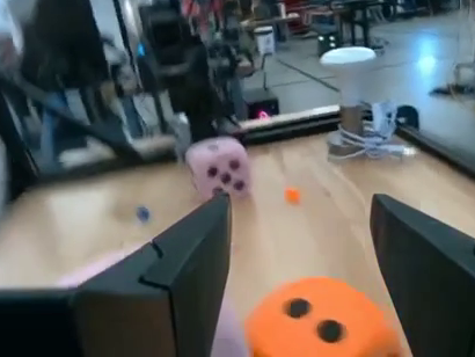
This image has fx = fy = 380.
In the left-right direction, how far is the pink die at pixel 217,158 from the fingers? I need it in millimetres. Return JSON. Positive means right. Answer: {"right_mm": -87}
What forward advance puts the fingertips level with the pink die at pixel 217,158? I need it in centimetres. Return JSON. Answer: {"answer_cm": 39.8}
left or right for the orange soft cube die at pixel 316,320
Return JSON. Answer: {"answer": "right"}
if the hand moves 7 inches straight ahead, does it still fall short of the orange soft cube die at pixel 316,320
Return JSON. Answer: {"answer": false}
